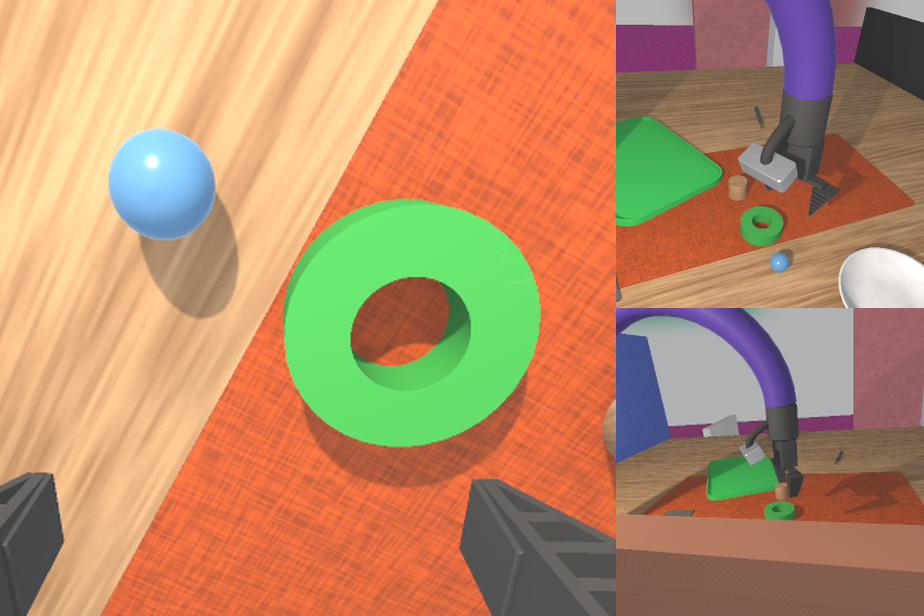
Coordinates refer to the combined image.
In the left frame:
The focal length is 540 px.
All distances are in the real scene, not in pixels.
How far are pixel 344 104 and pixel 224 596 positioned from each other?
17.1 centimetres

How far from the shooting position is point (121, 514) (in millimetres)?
179

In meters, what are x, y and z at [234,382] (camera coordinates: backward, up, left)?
(-0.167, -0.024, 0.023)

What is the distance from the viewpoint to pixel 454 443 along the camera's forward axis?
17.7cm

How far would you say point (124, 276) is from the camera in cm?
15.8

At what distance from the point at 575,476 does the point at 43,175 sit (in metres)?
0.19

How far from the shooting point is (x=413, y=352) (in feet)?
0.55

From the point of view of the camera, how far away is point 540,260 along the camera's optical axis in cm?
16.3

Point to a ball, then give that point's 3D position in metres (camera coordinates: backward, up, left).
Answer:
[161,184], at (-0.126, 0.028, 0.034)

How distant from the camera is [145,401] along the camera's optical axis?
0.17 m

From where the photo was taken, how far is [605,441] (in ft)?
0.59

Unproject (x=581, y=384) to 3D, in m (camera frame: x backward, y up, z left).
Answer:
(-0.175, -0.025, -0.085)

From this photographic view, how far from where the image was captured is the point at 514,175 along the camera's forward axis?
0.16m

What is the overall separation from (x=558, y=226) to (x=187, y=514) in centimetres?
14.8
